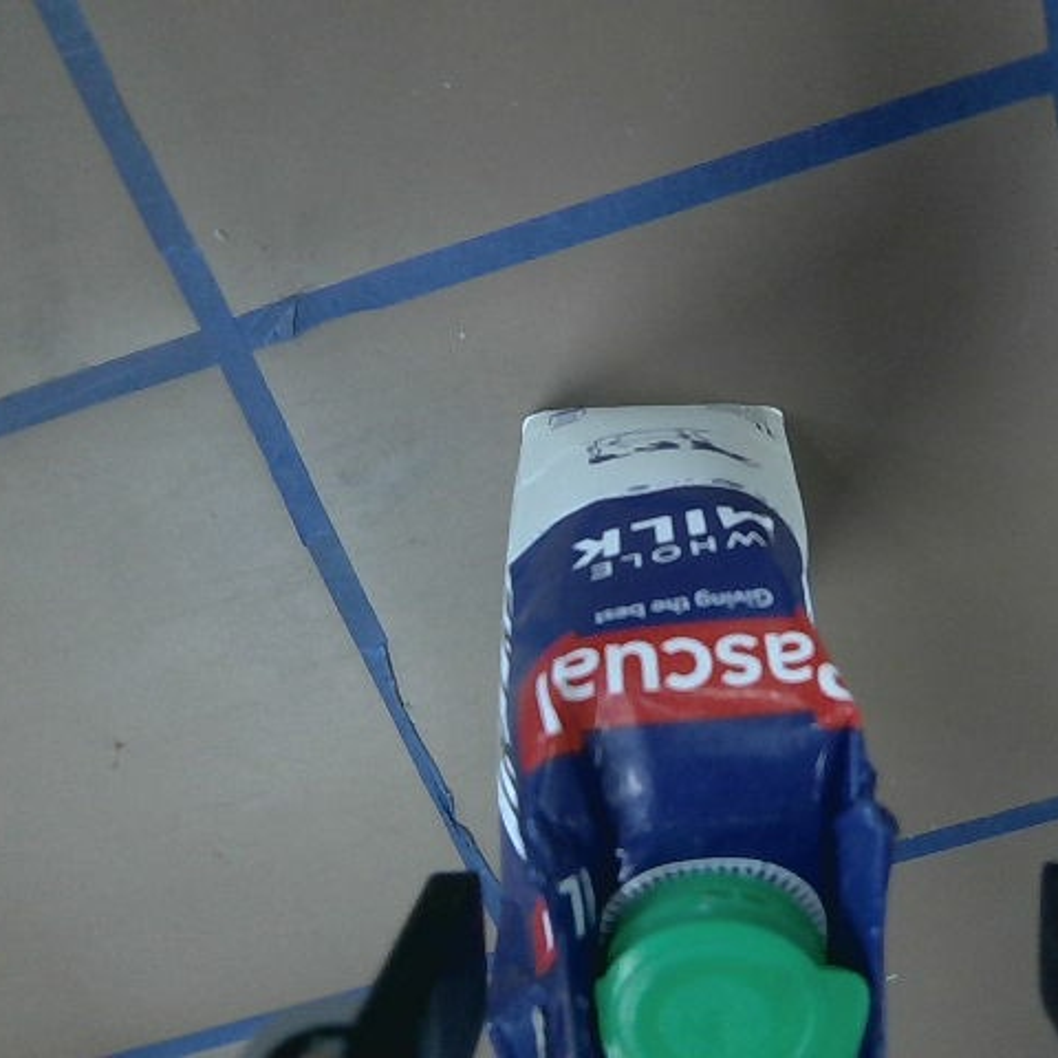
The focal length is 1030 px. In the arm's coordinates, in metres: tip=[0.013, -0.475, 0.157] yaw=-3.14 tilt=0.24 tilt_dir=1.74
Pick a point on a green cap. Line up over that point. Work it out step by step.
Green cap: at (713, 975)
Where the gripper would land: (756, 898)
Offset right in the picture ≈ -0.008 m
Offset up in the picture ≈ 0.013 m (measured parallel to the ground, though from here the point appears below the landing spot)
Picture right, in the arm's axes = (cos(yaw), sin(yaw)) = (cos(-3.14), sin(-3.14)) = (-1.000, -0.002)
Picture up, in the arm's axes = (-sin(yaw), cos(yaw)) = (0.002, -1.000)
Move = offset right * picture right + offset up * picture up = -0.008 * (-1.000, -0.002) + 0.013 * (0.002, -1.000) = (0.008, -0.013) m
Target = tip + move = (0.013, -0.475) + (0.008, -0.013) = (0.021, -0.488) m
Distance to move = sqrt(0.008^2 + (-0.013)^2) = 0.015 m
Already lined up (within 0.02 m)? 0.015 < 0.02, so yes
